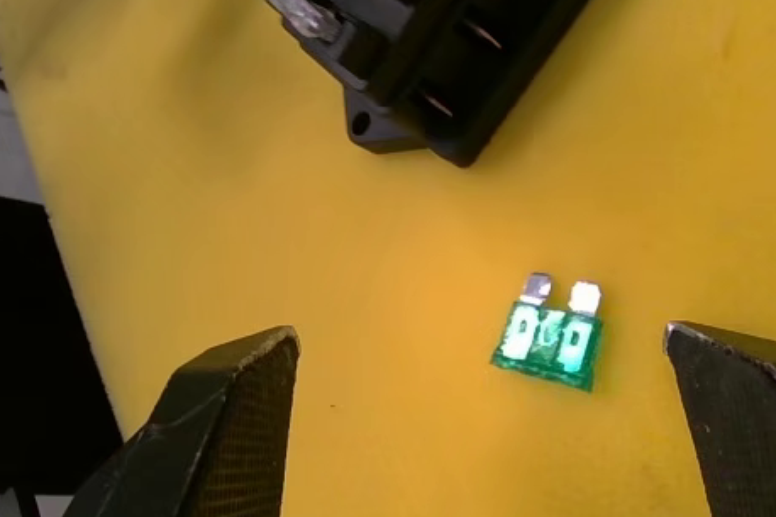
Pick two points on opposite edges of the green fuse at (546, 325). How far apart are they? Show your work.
Actual size ≈ 1.7 cm
Opposite edges: (511, 315), (600, 340)
Size in the image = √((600 - 511)² + (340 - 315)²) = 92 px
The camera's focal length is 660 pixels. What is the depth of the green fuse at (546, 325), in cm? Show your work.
Depth = focal length × actual size / size in the image = 660 × 1.7 / 92 = 12.2 cm
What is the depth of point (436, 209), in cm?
14.1
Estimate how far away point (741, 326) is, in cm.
9.7
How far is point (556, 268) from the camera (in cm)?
12.2
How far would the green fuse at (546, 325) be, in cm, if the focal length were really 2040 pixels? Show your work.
Depth = focal length × actual size / size in the image = 2040 × 1.7 / 92 = 37.7 cm
